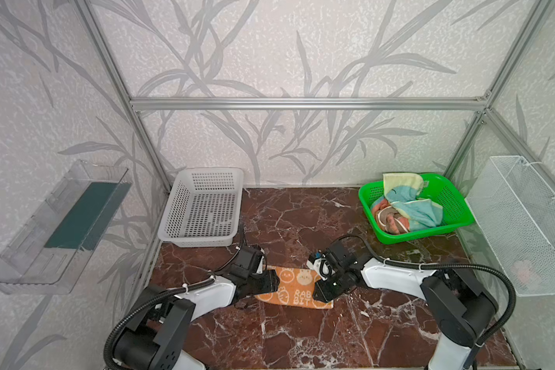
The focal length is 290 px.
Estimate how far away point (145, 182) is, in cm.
111.0
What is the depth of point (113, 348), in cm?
45.2
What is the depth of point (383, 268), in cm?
62.6
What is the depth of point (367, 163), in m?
1.20
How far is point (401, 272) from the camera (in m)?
0.58
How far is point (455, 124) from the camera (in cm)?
105.7
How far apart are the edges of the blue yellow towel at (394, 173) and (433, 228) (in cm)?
25.6
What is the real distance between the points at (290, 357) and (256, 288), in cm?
21.8
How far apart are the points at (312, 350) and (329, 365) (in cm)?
6.0
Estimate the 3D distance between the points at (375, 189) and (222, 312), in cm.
71.8
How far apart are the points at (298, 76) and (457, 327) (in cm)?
81.3
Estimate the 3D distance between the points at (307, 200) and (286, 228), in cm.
16.8
